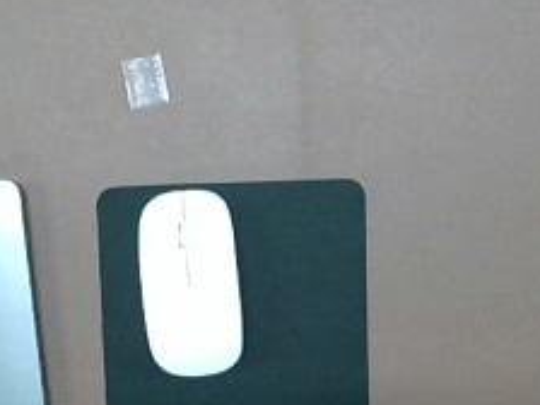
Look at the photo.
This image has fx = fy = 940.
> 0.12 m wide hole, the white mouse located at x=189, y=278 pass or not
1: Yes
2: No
1
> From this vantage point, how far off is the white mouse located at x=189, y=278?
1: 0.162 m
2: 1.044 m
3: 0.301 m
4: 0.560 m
4
